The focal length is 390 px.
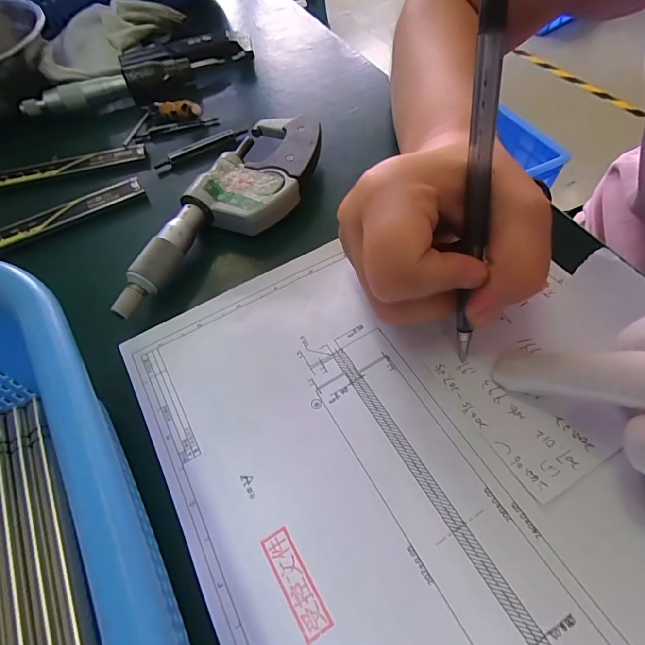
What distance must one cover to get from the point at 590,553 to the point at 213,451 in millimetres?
145

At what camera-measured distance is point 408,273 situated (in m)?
0.131

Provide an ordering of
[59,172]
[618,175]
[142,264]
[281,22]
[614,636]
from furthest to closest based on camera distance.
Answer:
[281,22]
[618,175]
[59,172]
[142,264]
[614,636]

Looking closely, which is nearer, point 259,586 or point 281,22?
point 259,586

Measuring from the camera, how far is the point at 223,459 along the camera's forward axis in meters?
0.162

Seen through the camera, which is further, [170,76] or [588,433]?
[170,76]

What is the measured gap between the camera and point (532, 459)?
153mm

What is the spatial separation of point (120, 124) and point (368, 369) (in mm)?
295

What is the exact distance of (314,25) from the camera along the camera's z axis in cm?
36.2

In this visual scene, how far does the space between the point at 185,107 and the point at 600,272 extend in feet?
0.912

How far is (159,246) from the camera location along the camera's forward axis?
0.645 ft

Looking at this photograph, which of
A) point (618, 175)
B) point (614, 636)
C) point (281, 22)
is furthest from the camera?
point (281, 22)

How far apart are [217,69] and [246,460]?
308 millimetres

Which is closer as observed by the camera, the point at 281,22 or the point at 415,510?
the point at 415,510

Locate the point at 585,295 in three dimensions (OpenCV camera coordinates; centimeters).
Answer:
(12.5, -1.3, 18.3)

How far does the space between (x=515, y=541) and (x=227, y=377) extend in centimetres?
13.2

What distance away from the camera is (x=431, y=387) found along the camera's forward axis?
173 millimetres

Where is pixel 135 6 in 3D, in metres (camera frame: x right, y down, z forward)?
(-0.154, -0.261, 0.320)

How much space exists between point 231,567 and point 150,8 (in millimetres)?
410

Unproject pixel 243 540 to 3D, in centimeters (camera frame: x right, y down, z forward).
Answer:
(-3.0, 8.2, 14.6)

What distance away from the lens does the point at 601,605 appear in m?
0.128

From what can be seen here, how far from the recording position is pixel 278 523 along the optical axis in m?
0.148

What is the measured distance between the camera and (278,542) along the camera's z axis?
145 mm
